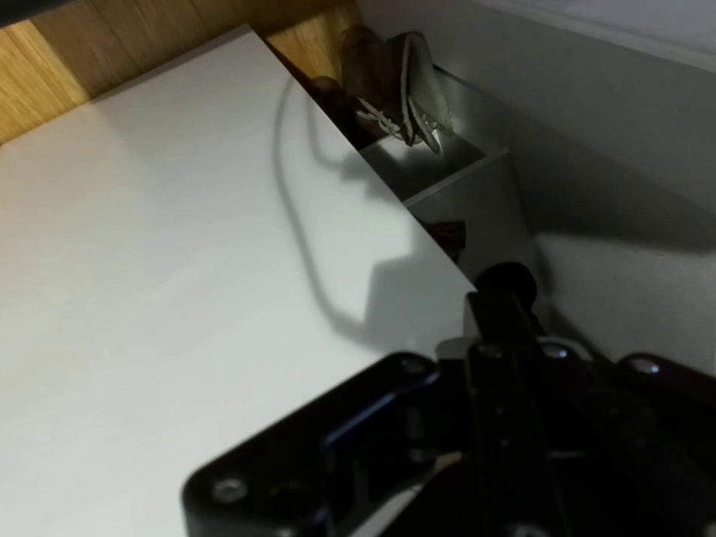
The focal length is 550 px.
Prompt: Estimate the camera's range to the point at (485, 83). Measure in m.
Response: 0.650 meters

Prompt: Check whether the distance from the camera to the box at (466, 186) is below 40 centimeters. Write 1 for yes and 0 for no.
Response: 0

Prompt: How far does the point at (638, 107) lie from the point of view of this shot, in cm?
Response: 40.4 centimeters

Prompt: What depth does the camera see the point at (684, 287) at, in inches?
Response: 19.6 inches

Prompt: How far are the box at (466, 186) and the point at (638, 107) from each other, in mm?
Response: 350 millimeters

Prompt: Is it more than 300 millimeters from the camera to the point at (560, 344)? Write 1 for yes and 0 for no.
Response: 0

